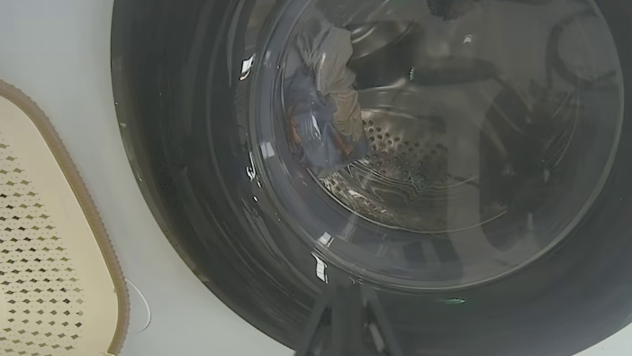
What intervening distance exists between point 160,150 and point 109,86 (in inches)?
3.42

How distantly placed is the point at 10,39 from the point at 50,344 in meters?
0.30

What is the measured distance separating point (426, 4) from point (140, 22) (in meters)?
0.21

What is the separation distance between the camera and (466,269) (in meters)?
0.39

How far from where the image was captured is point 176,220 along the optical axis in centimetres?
39.6

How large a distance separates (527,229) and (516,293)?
0.191ft

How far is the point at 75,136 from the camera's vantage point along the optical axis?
43.9 centimetres

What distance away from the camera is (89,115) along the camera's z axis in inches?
16.76

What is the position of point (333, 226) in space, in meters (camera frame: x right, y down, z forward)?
(0.018, 0.048, 0.432)

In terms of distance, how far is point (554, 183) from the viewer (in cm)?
34.6

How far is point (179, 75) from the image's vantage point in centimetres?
35.0

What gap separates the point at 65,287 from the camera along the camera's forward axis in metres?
0.48

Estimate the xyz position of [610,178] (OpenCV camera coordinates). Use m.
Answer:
(0.225, 0.000, 0.316)

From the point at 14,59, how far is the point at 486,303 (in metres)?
0.47

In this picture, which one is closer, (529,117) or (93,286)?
(529,117)

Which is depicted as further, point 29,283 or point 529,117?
point 29,283

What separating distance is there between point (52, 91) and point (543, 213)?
44.6cm

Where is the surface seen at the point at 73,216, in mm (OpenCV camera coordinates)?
(-236, 39, 449)

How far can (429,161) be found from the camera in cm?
39.7

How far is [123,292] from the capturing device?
18.87 inches
